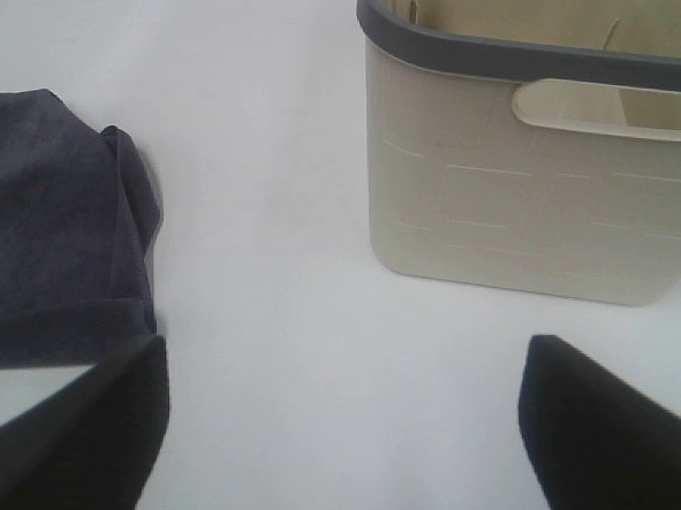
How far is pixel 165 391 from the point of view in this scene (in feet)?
0.395

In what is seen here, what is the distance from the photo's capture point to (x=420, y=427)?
0.358 meters

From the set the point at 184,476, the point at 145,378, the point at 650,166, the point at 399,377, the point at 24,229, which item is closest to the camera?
the point at 145,378

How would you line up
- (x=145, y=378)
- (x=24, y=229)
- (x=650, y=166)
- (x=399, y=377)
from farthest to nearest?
(x=24, y=229)
(x=399, y=377)
(x=650, y=166)
(x=145, y=378)

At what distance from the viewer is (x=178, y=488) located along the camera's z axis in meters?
0.336

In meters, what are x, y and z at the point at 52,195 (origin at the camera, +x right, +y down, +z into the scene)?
(-0.224, -0.047, 0.451)

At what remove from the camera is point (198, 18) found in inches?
24.59

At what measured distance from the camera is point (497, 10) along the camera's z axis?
1.903 ft

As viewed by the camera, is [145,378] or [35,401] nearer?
[145,378]

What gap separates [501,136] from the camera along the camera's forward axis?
0.284 metres

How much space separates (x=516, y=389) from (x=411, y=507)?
0.329 ft

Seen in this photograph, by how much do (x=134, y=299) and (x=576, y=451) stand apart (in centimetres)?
34.5

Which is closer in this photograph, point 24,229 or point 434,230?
point 434,230

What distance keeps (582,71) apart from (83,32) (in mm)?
545

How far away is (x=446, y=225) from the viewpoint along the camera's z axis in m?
0.359

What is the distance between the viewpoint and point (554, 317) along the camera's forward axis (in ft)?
1.331

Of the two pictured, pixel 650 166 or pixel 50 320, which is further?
pixel 50 320

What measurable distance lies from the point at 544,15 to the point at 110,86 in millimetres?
437

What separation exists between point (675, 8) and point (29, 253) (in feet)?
1.785

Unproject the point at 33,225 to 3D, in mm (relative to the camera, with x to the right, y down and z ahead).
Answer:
(-232, -23, 441)

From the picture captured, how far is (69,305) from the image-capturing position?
1.294 ft

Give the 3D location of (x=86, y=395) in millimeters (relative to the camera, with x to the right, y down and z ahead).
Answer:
(-39, 22, 91)

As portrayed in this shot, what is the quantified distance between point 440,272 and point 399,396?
0.307 feet
